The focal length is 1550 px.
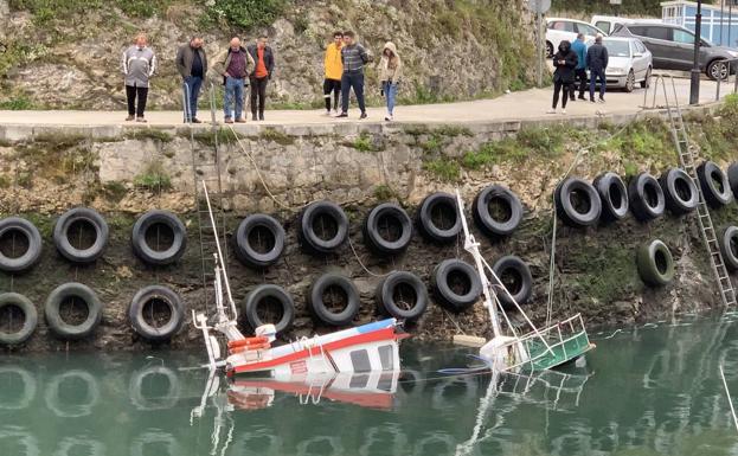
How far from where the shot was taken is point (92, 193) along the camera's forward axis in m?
26.3

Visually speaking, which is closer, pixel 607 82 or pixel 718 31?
pixel 607 82

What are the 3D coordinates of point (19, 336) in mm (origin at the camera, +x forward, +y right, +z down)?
(24703, -5576, 1739)

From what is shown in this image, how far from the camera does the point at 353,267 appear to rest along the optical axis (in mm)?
27312

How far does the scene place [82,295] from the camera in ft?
82.8

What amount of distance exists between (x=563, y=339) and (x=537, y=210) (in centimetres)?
335

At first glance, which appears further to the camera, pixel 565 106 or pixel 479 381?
pixel 565 106

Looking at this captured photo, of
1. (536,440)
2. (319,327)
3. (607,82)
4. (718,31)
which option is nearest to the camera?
(536,440)

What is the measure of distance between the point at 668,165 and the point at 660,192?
1410 mm

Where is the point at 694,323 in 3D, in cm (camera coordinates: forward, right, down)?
(2916, 613, 181)

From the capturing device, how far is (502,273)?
27969 millimetres

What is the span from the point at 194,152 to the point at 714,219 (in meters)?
11.4

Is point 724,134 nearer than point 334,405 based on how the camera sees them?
No

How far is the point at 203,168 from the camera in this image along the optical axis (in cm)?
2689

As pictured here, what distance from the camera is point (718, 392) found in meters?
24.5

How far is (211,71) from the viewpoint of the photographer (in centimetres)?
3238

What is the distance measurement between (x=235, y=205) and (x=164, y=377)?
391 centimetres

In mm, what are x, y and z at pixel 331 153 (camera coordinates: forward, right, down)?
(27688, -678, -1335)

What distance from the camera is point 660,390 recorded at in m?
24.8

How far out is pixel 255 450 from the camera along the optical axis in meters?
21.2

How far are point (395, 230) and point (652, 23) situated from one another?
77.3 feet

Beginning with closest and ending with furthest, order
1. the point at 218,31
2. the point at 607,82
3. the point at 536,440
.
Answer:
the point at 536,440 → the point at 218,31 → the point at 607,82

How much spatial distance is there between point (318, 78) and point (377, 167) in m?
5.60
